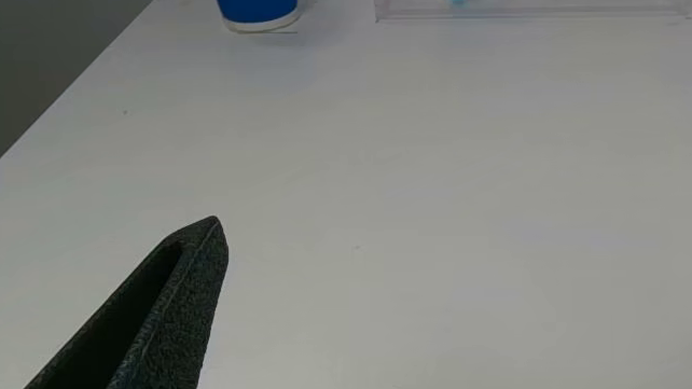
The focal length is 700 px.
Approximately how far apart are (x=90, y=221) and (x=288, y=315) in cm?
13.7

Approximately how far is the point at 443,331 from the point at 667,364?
9.0cm

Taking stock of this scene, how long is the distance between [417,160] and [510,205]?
0.066 meters

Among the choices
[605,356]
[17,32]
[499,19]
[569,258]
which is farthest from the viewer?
[17,32]

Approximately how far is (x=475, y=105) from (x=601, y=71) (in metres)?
0.095

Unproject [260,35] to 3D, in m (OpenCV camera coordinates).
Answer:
(-0.063, -0.122, 0.565)

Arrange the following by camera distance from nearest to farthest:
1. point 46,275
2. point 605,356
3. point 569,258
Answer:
point 605,356 < point 569,258 < point 46,275

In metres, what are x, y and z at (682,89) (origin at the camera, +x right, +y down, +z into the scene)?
(0.214, -0.067, 0.423)

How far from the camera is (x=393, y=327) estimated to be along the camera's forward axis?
28.8 cm

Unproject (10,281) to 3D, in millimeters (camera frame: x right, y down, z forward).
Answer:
(-155, 42, 346)

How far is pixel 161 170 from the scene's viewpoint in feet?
1.352

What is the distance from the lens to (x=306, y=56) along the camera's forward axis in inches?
20.48

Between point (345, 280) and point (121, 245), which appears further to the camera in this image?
point (121, 245)

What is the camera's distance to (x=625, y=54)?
47.2 cm

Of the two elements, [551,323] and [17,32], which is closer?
[551,323]

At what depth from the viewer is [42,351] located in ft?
0.999

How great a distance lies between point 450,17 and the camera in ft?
1.827

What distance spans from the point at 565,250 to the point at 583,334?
0.054 metres

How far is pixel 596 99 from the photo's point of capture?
1.391ft

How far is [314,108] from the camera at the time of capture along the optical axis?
455 millimetres

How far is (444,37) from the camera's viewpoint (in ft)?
1.726

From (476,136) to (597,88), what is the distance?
0.323 ft

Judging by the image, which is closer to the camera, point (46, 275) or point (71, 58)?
point (46, 275)
